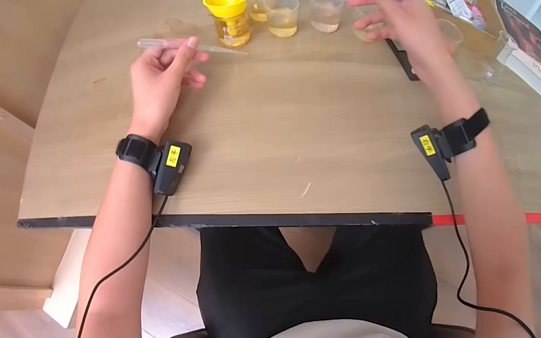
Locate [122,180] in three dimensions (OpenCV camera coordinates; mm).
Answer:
(-175, 10, 331)

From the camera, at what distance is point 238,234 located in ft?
1.919

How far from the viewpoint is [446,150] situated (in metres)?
0.333

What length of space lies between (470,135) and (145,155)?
1.265 feet

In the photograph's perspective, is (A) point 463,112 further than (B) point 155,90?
No

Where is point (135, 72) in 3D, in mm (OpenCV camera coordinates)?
(-167, -132, 351)

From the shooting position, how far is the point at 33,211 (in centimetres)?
37.9

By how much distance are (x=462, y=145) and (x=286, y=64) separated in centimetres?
28.9

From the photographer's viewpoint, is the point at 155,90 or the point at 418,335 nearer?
the point at 155,90

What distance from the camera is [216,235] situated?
1.944 feet

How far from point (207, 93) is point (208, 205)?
17.9 cm

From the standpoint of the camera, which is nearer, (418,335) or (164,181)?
(164,181)

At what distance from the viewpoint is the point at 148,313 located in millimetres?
973

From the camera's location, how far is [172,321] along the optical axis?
0.986 m

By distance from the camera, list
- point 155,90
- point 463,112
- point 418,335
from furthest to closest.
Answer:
point 418,335 > point 155,90 > point 463,112

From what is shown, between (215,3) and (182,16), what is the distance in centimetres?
14.4

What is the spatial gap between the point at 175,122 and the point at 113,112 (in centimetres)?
11.6

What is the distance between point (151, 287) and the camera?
1.009 meters

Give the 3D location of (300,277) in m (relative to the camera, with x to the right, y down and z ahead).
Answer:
(0.061, 0.201, 0.544)

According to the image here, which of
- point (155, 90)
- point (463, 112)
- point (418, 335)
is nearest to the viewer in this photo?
point (463, 112)

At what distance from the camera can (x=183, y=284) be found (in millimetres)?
1058

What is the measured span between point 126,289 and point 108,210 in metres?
0.099

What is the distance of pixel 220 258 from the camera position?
1.875 feet
